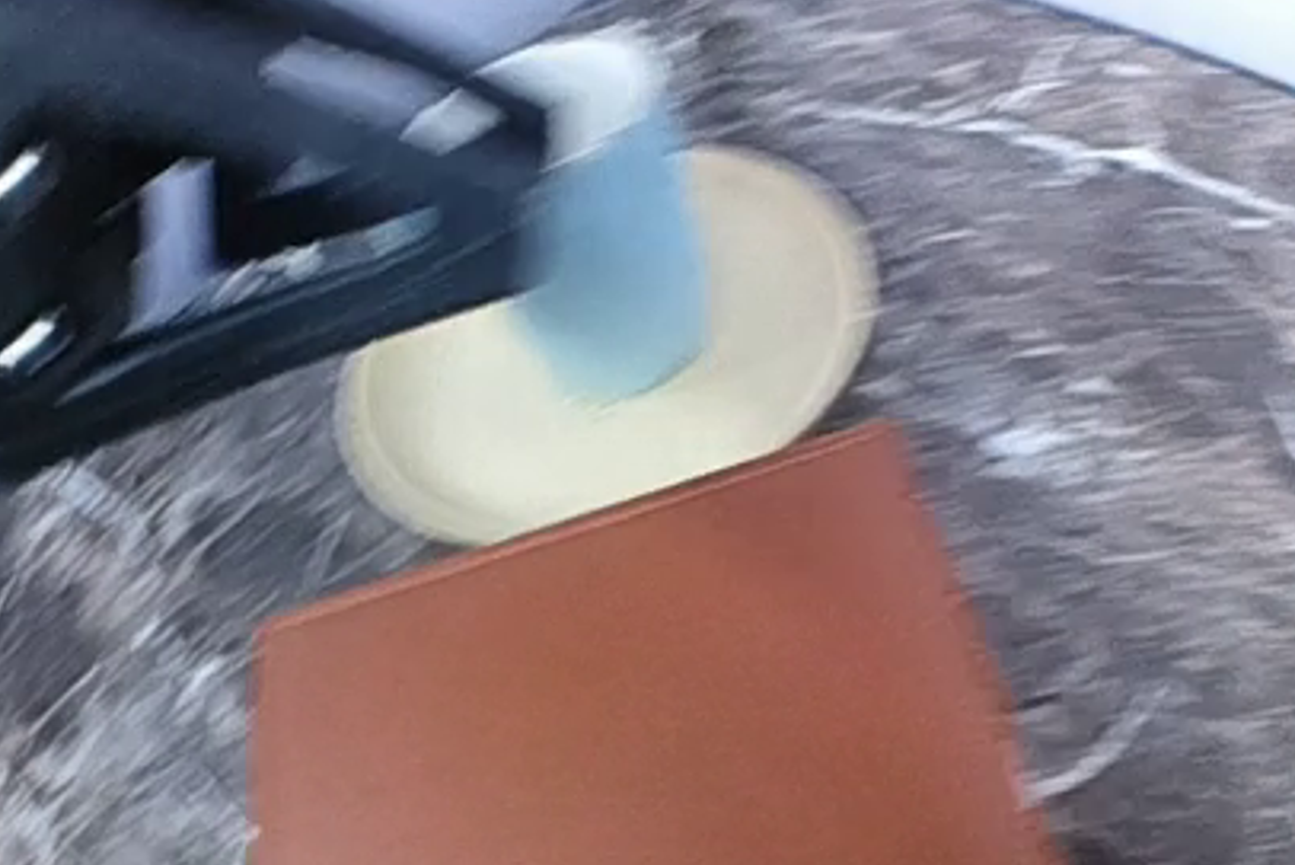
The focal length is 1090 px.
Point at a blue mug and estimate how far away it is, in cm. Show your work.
Location: (614, 301)
Endpoints: (578, 38), (614, 397)
Size in pixels = sqrt((614 - 578)**2 + (397 - 38)**2) = 361 px
Actual size ~ 12.7 cm
Distance from the camera = focal length * actual size / size in pixels = 1090 * 12.7 / 361 = 38.3 cm
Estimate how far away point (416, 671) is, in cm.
25.8
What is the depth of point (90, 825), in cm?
38.3
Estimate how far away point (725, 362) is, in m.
0.389
